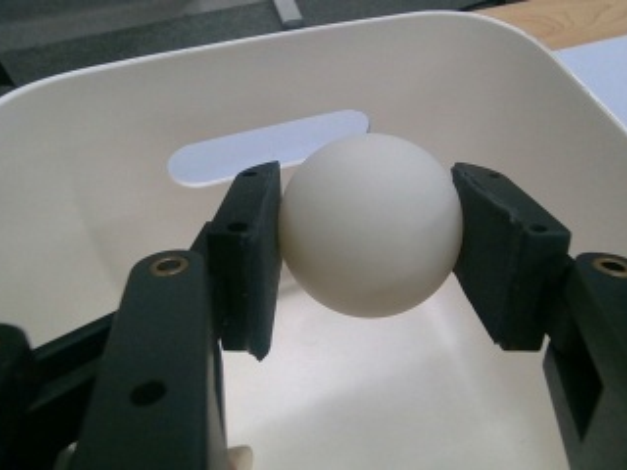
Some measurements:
[request] does the spot at pixel (277, 42) sit closer to the lens than the ball at (371, 237) does
Yes or no?
[reply] No
[request] For this image, determine the depth of the spot at pixel (461, 361). Round it.
[reply] 9 inches
[request] Estimate the camera's range to the spot at pixel (194, 157). Round it.
[reply] 12 inches
